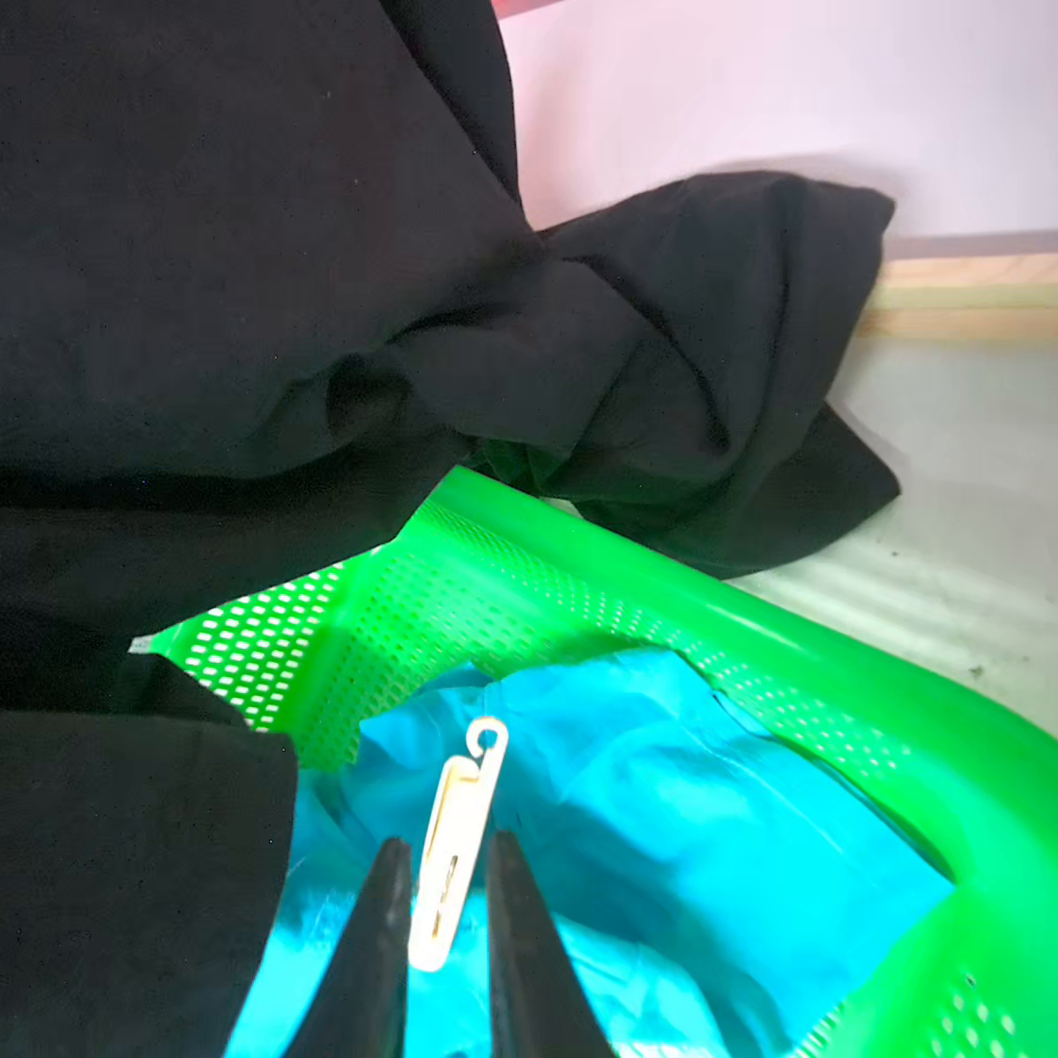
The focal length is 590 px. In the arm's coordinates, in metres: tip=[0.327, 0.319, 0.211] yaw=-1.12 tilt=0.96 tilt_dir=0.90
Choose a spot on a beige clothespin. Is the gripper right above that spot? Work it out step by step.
Beige clothespin: at (452, 852)
Spot straight below the gripper: (681, 815)
Offset right in the image ~ 0.000 m
Offset up in the image ~ 0.002 m
Image right, in the arm's axes = (cos(yaw), sin(yaw)) = (cos(-1.12), sin(-1.12)) = (0.436, -0.900)
Image up, in the arm's axes = (-sin(yaw), cos(yaw)) = (0.900, 0.436)
Move = offset right * image right + offset up * image up = 0.000 * (0.436, -0.900) + 0.002 * (0.900, 0.436) = (0.002, 0.001) m
Goal = tip + move = (0.327, 0.319) + (0.002, 0.001) = (0.329, 0.320) m
Length of the move = sqrt(0.002**2 + 0.001**2) = 0.002 m
Lined up (within 0.02 m)? 0.002 < 0.02, so yes
